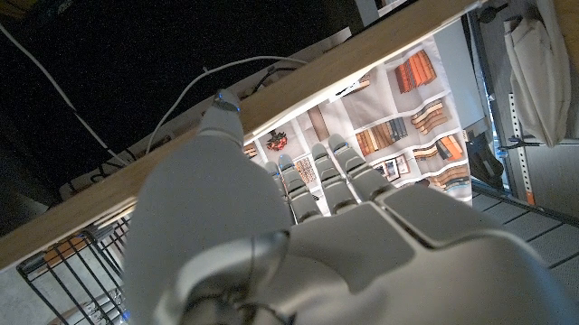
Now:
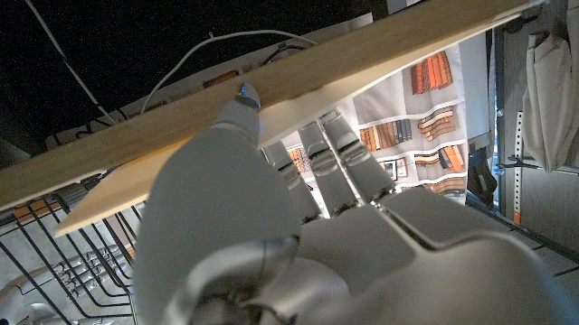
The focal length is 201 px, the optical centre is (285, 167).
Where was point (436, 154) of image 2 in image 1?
[434, 146]
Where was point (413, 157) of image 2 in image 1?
[412, 152]
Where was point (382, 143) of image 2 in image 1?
[379, 143]
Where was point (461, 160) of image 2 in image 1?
[459, 148]
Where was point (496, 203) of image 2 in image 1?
[506, 186]
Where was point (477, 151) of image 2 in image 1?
[476, 137]
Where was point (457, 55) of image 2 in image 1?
[435, 52]
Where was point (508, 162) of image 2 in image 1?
[510, 144]
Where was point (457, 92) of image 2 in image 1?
[442, 85]
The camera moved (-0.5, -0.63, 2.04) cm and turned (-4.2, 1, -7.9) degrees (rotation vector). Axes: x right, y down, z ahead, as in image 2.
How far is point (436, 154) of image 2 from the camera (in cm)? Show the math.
Same point in image 1: (434, 146)
Lens distortion: small
With the camera's turn undone = (434, 146) rotated by (4.2, -1, 7.9) degrees = (432, 152)
Shift in x = 432 − 436 = -4 px, too small to triangulate
Depth by eye ≈ 88.7 cm
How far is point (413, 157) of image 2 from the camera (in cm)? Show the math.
Same point in image 1: (412, 152)
Lens distortion: small
With the camera's turn undone = (412, 152) rotated by (4.2, -1, 7.9) degrees = (410, 155)
Shift in x = 410 − 413 = -3 px, too small to triangulate
Depth by eye ≈ 91.2 cm
